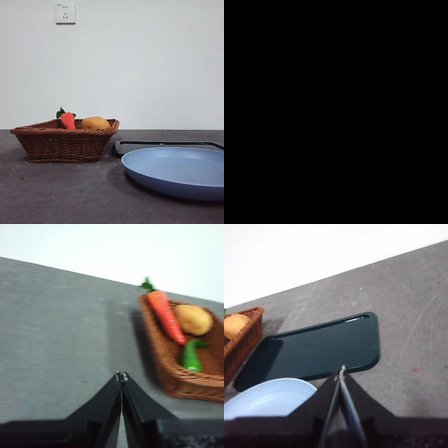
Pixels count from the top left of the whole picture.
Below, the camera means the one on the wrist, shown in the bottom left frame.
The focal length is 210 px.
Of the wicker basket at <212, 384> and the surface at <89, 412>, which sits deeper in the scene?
the wicker basket at <212, 384>

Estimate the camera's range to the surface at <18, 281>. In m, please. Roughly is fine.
roughly 0.55 meters

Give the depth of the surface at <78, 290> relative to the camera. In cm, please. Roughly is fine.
roughly 59 centimeters

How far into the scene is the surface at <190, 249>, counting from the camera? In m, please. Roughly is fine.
roughly 0.70 meters

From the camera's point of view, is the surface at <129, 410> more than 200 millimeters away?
no

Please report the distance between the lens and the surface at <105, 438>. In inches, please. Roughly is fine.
roughly 3 inches

